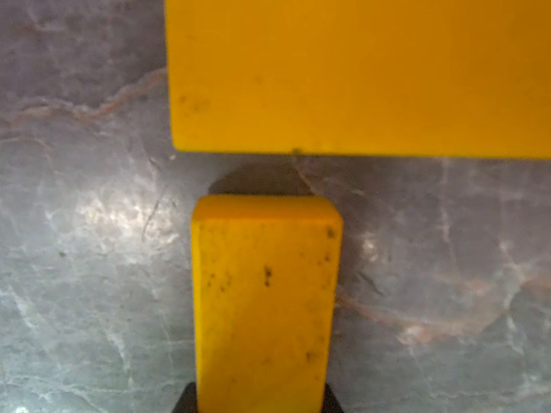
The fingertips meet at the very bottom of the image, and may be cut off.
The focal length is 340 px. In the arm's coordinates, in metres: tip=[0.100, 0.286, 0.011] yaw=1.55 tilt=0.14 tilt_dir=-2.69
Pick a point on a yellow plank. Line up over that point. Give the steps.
Yellow plank: at (270, 358)
Where the gripper would land: (255, 405)
Offset right in the picture: about 0.004 m
Offset up in the picture: about 0.030 m
Picture right, in the arm's axes = (cos(yaw), sin(yaw)) = (cos(1.55), sin(1.55)) = (0.021, 1.000)
Picture up, in the arm's axes = (-sin(yaw), cos(yaw)) = (-1.000, 0.021)
Move = offset right * picture right + offset up * picture up = 0.004 * (0.021, 1.000) + 0.030 * (-1.000, 0.021) = (-0.030, 0.005) m
Goal = tip + move = (0.100, 0.286) + (-0.030, 0.005) = (0.070, 0.291) m
Length of the move = sqrt((-0.030)^2 + 0.005^2) = 0.030 m
Lined up to begin with (within 0.02 m)? 0.030 >= 0.02, so no
